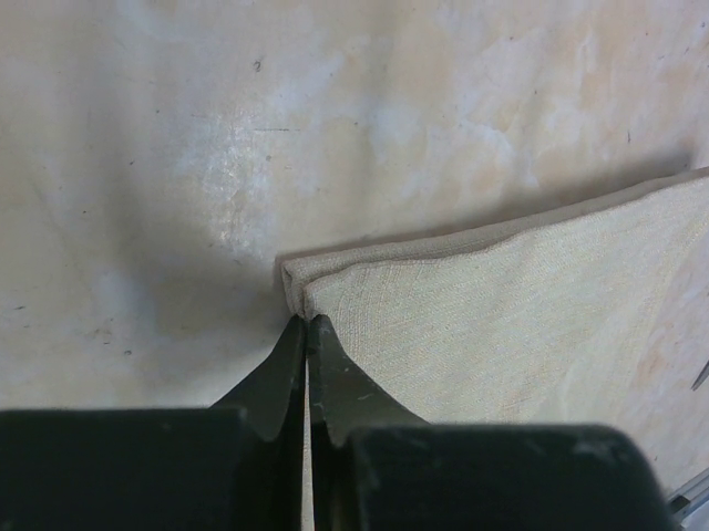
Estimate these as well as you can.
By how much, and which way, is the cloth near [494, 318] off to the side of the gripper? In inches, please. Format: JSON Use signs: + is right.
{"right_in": 3.2}

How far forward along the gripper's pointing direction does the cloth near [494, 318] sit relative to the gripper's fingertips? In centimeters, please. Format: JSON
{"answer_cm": 3.5}

